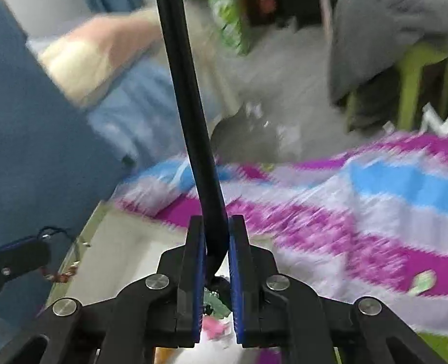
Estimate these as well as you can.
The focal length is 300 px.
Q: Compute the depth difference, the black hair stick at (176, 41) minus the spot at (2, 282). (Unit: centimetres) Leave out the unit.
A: -5.9
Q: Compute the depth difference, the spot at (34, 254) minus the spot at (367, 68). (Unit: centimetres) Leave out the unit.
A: -44.9
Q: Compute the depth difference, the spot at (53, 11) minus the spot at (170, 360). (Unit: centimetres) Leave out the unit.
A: 142.7
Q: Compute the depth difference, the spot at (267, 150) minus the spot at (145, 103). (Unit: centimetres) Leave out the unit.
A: 47.3
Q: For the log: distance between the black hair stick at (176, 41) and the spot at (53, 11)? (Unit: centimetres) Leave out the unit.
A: 247.4
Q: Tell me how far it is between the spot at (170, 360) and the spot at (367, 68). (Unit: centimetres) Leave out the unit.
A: 71.5
